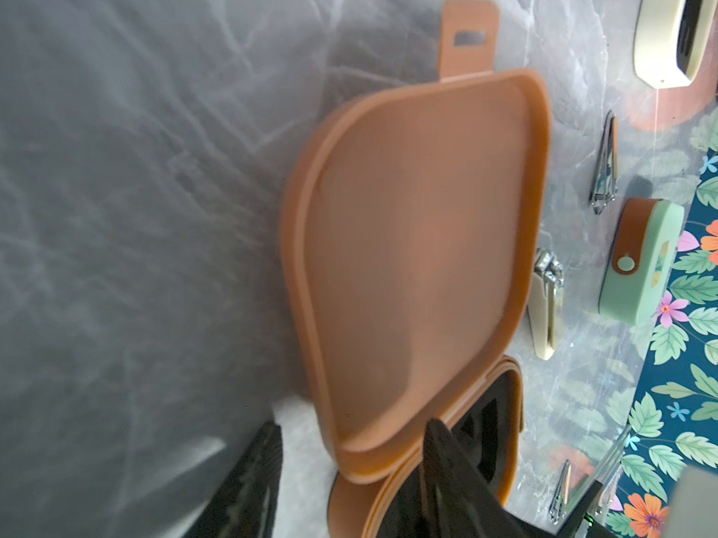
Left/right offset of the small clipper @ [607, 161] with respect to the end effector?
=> right by 6.6 in
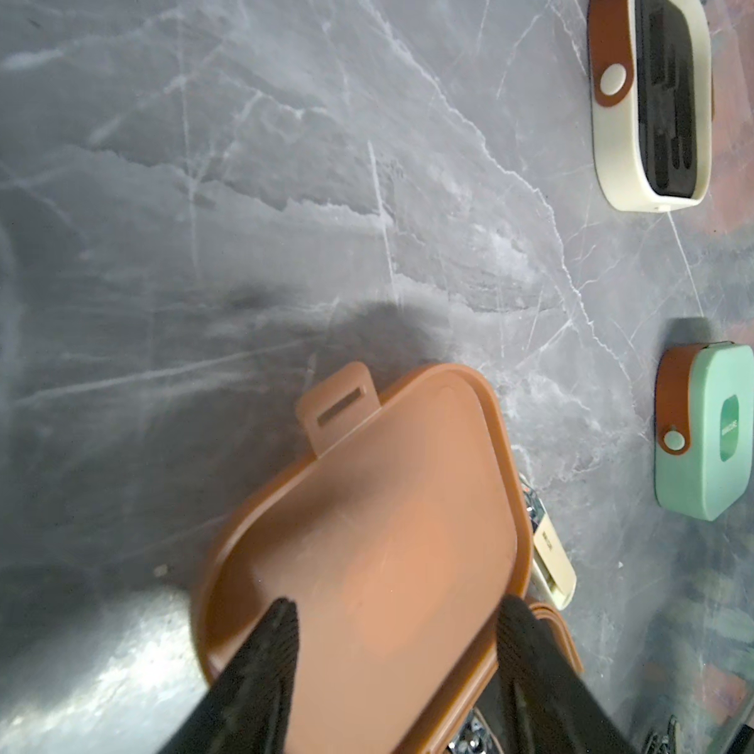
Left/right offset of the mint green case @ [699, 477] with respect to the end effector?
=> right by 7.3 in
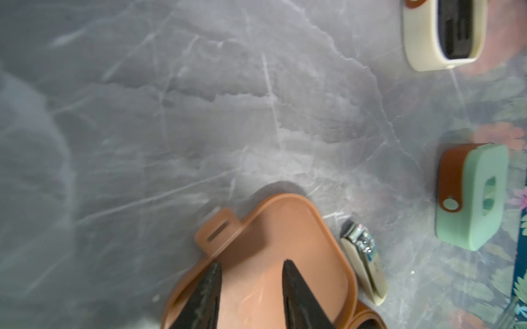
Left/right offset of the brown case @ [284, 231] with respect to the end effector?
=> right by 0.7 in
